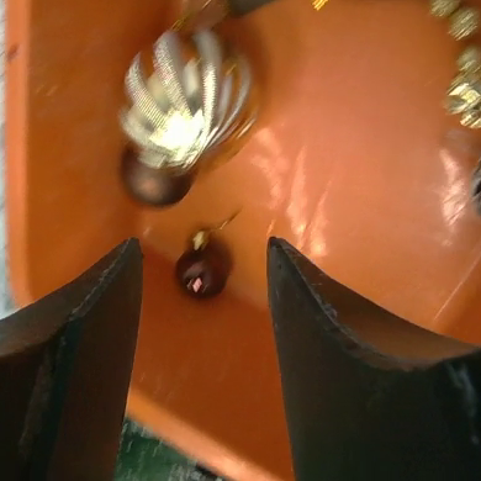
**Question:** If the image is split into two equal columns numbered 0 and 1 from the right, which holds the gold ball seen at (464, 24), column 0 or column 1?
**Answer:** column 0

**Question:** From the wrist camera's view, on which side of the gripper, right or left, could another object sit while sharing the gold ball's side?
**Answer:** right

